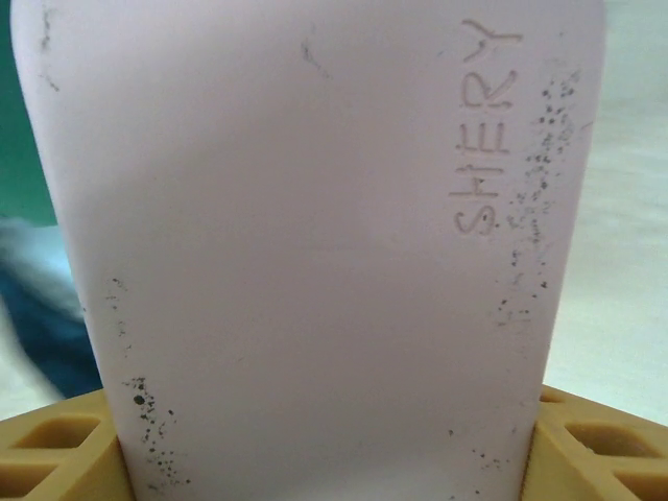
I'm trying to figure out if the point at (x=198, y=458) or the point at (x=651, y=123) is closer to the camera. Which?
the point at (x=198, y=458)
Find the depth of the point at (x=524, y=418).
approx. 6.7 cm
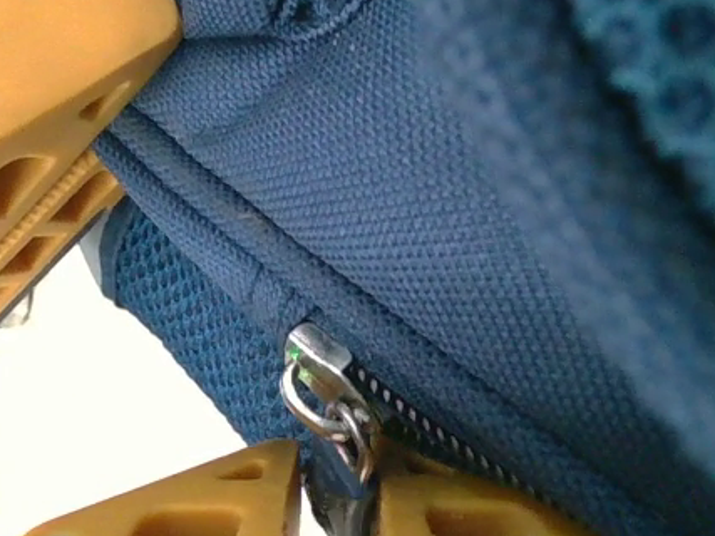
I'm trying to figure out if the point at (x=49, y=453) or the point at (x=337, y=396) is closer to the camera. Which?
the point at (x=337, y=396)
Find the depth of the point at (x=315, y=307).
approx. 7.0 cm
